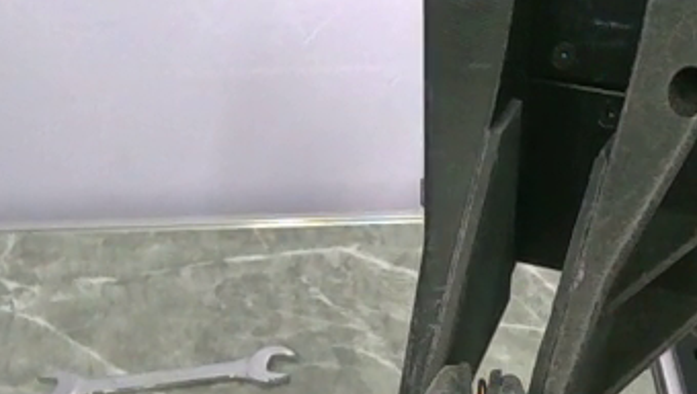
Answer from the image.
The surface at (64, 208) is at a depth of 82cm.
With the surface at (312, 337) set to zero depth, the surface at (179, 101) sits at 11cm.
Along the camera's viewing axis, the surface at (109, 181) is 80cm out.
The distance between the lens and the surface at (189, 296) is 69cm.
